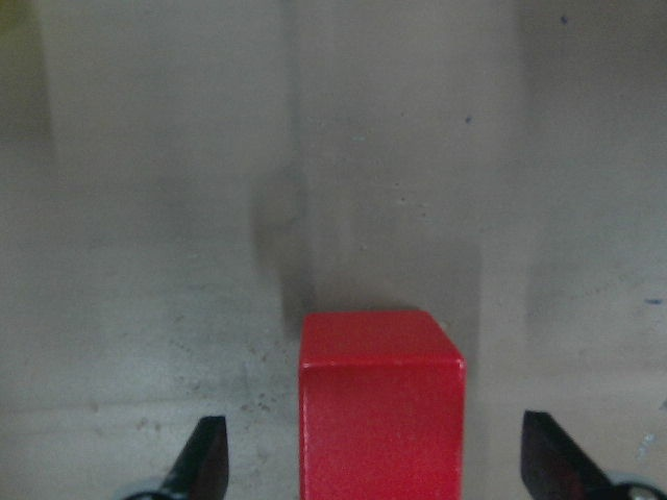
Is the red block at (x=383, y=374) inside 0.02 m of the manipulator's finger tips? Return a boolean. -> false
